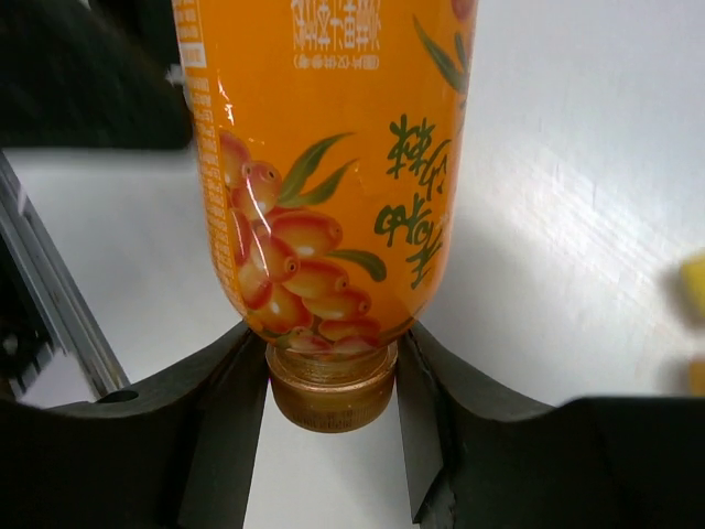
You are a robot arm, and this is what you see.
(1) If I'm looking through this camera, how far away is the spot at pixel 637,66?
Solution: 22 cm
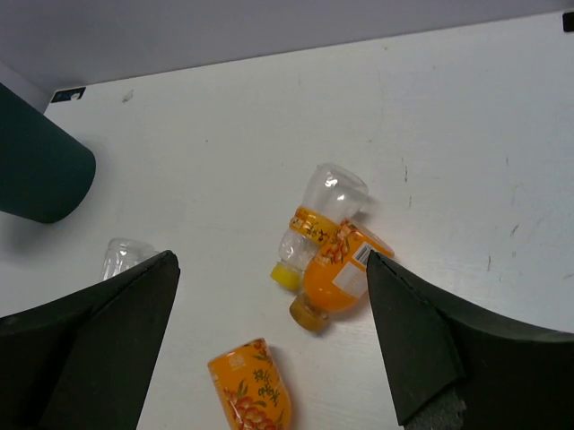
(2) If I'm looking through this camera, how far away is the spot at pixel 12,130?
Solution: 51 cm
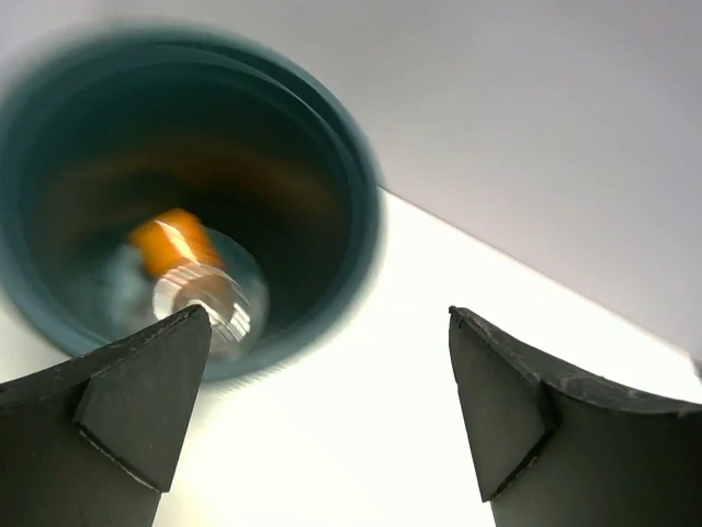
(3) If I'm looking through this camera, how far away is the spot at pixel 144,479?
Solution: 10 cm
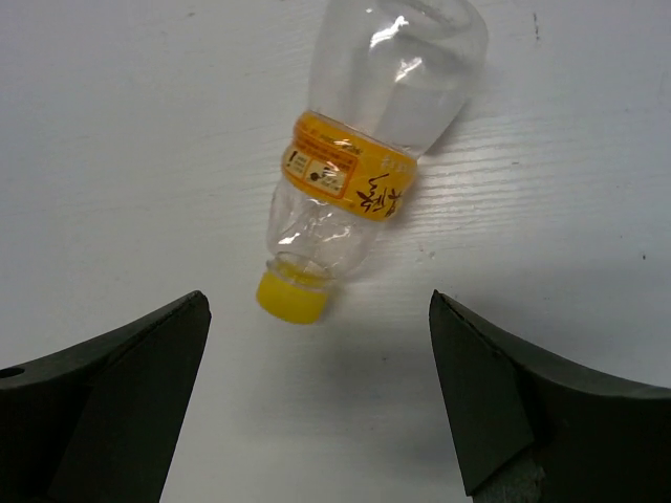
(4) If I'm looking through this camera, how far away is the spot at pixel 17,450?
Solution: 6 cm
